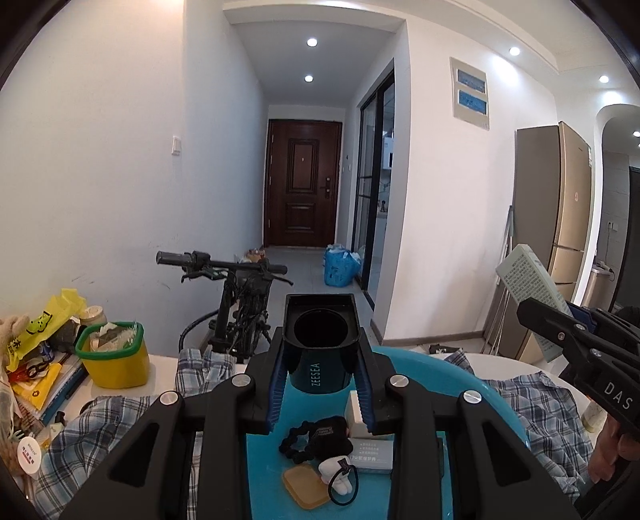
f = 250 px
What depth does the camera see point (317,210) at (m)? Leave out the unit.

4.00

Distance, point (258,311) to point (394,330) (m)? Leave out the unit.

0.98

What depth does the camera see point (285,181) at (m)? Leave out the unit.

3.81

